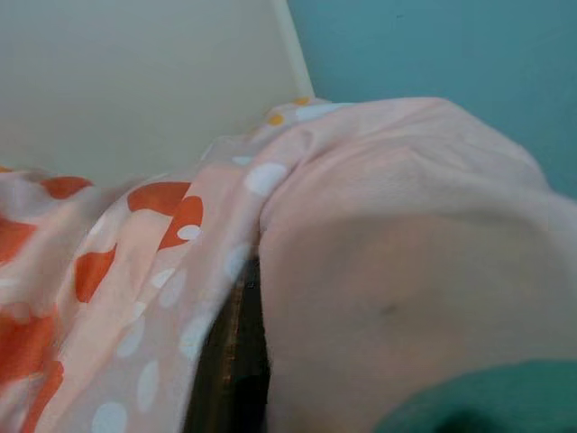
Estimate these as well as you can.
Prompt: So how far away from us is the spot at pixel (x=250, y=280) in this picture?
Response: 0.073 meters

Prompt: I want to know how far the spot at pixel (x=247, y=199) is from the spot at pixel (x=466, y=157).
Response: 0.052 meters

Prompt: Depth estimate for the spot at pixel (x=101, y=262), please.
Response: 0.126 meters

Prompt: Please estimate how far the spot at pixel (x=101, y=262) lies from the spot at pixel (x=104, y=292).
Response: 0.017 meters

